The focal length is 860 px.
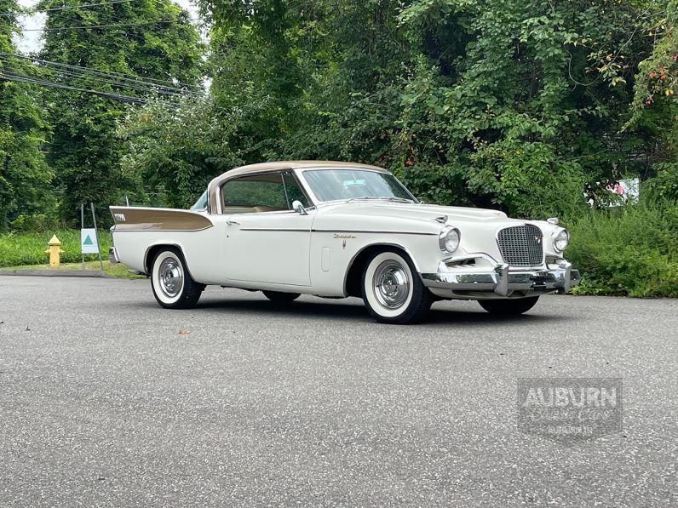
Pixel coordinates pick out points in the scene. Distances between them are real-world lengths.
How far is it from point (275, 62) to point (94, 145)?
25.6m

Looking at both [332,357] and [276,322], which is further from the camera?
[276,322]

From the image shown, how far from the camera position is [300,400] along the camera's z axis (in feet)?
16.9

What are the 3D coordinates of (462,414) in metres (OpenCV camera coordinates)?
(0.67, 0.87, 4.67)

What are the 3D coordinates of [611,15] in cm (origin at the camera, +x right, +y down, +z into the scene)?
(484, -423, 1530)

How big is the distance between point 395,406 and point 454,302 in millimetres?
6520

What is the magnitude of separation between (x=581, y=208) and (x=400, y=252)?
6.82 m

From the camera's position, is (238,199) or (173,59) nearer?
(238,199)

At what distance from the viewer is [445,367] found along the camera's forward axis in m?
6.07

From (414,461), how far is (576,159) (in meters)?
12.9

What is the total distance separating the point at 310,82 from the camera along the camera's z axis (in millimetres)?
22312

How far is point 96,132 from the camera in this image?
44812 mm

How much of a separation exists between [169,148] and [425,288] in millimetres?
13012

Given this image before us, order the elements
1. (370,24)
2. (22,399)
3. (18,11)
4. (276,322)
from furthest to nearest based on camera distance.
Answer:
(18,11) > (370,24) > (276,322) > (22,399)

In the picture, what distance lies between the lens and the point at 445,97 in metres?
16.1

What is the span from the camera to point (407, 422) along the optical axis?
4547 mm

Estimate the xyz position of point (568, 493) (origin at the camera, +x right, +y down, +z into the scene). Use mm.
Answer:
(899, 940, 3377)

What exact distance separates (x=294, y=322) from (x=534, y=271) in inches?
98.2

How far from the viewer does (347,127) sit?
18.3 m

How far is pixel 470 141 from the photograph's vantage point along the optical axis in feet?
53.1

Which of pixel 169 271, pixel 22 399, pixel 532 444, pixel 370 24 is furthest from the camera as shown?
pixel 370 24

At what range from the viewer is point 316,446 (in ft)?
13.6

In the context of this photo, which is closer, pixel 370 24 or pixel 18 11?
pixel 370 24
